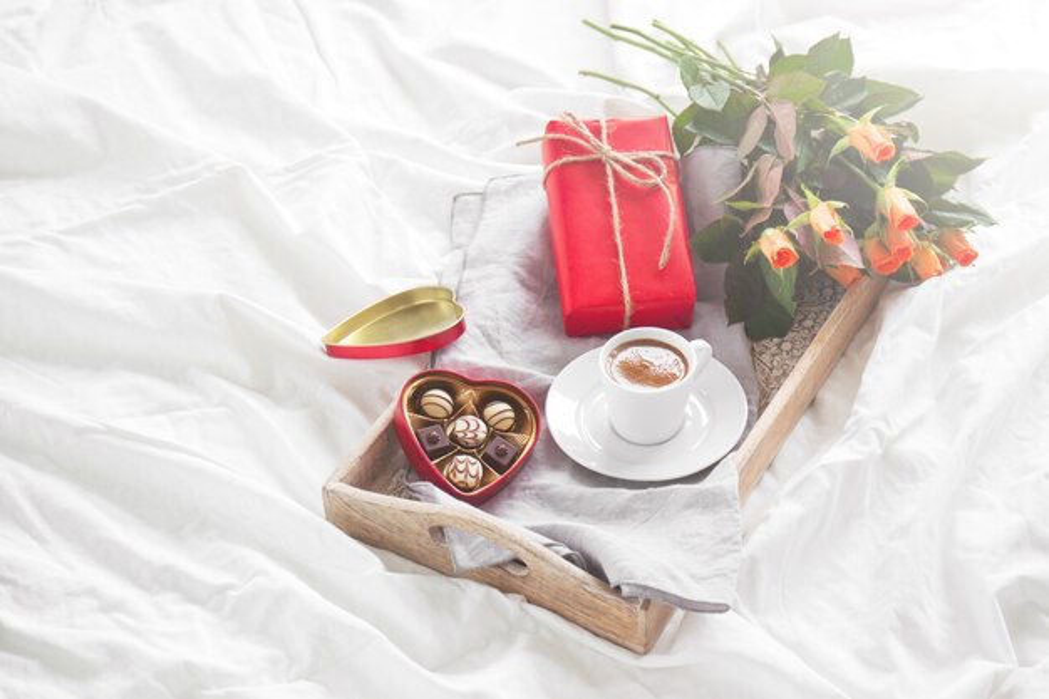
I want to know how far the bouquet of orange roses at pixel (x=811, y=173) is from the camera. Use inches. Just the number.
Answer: 57.3
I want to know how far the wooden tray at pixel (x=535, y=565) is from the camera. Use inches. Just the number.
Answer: 50.1
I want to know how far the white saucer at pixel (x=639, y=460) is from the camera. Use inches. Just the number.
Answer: 53.6
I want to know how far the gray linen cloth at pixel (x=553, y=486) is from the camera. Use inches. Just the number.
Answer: 53.2
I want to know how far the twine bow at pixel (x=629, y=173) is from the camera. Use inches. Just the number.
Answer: 58.5
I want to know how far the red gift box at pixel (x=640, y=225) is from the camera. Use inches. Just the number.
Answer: 57.8
